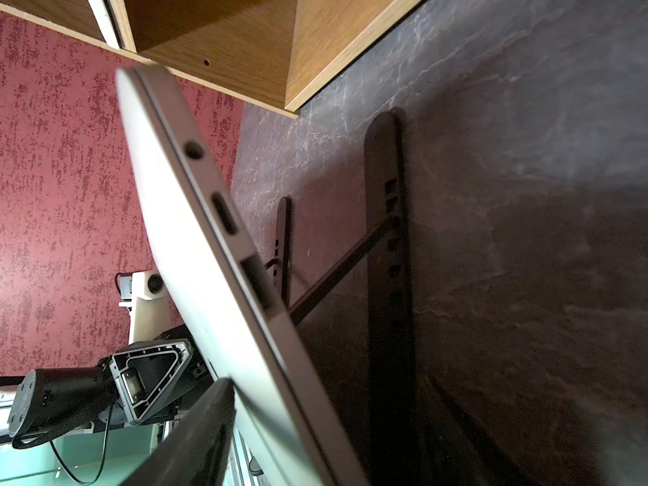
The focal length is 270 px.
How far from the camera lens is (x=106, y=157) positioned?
63.2cm

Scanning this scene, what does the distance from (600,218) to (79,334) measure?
0.907 meters

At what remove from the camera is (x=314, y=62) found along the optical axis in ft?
0.846

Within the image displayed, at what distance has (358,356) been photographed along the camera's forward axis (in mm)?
183

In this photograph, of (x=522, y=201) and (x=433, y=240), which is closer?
(x=522, y=201)

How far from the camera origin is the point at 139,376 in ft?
0.872

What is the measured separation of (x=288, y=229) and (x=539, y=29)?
0.257 m

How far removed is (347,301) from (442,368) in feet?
0.280

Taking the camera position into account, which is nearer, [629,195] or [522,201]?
[629,195]

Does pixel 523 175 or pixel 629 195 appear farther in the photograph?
pixel 523 175

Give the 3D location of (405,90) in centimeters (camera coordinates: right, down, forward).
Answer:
(5.3, -9.2, 17.6)

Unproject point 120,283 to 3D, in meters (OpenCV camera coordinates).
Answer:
(-0.258, 0.047, 0.341)

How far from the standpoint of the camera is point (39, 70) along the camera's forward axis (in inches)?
22.83

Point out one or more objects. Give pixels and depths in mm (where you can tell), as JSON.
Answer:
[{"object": "black folding stand", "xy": [386, 210], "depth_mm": 168}, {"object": "laptop lid", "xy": [188, 253]}]

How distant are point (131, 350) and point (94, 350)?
0.570 m

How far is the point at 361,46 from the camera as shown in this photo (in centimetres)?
20.6

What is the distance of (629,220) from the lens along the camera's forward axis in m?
0.081

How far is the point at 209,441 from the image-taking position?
7.5cm
